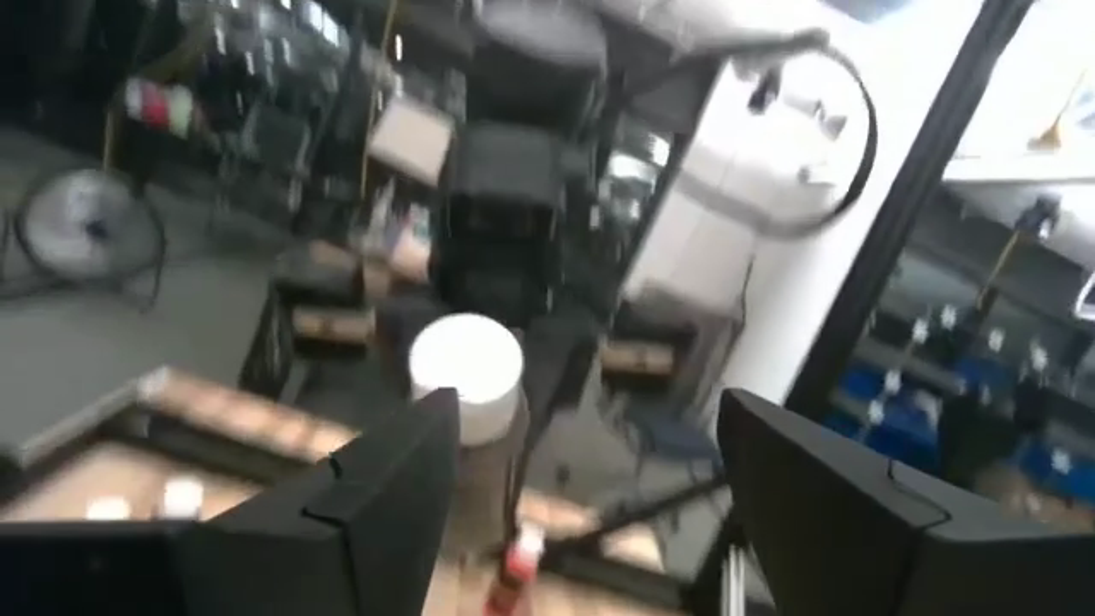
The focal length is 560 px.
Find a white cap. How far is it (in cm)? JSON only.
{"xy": [466, 349], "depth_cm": 13.3}
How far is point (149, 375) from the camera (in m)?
2.29
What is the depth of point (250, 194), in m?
4.29
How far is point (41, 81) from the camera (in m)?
3.93
